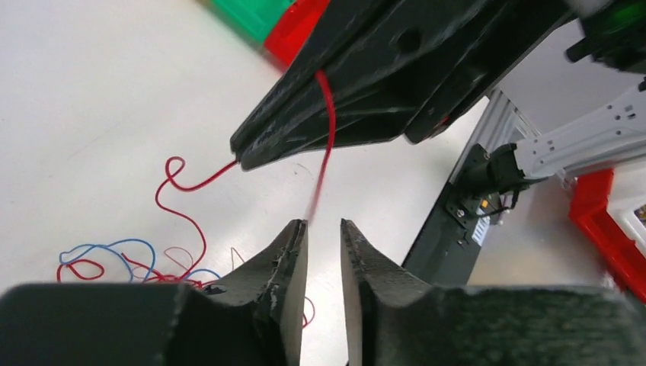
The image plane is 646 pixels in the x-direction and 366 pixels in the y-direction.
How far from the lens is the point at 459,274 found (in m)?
0.599

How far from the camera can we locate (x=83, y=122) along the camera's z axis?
1.306 feet

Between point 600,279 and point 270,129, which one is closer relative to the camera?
point 270,129

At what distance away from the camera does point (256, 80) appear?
20.40 inches

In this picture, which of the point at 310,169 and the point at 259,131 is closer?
the point at 259,131

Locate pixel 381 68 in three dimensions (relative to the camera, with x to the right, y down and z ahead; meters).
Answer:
(0.018, -0.039, 0.110)

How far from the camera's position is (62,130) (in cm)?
38.6

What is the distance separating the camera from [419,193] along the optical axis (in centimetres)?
60.7

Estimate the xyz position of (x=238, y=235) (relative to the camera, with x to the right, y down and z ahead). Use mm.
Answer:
(-120, 67, 443)

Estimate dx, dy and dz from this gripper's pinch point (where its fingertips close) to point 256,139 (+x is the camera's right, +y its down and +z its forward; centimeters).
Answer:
(-2.6, -3.6, -2.1)

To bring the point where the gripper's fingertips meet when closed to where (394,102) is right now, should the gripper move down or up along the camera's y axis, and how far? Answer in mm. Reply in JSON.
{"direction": "up", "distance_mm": 54}

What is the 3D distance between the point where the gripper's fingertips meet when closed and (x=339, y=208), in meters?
0.375

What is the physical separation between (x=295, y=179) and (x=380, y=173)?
16.1cm

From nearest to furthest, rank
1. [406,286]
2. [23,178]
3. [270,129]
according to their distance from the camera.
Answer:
[406,286], [270,129], [23,178]

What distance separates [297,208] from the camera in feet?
1.614

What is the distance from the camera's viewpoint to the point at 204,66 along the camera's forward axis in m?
0.487

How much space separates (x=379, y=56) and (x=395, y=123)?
5.2cm

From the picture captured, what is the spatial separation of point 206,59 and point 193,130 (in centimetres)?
11.7

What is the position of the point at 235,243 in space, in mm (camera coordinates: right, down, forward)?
(-122, 77, 439)

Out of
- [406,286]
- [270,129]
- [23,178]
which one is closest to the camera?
[406,286]

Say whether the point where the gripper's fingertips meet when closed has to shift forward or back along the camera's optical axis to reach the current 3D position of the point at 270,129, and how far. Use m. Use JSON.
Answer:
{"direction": "back", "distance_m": 0.024}

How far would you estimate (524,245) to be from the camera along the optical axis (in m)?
0.698

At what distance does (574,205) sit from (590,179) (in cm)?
7.9

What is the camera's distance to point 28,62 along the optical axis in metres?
0.389

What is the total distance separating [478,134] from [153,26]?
2.127 feet

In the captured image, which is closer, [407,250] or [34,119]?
[34,119]

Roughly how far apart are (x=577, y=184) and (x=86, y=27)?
3.464ft
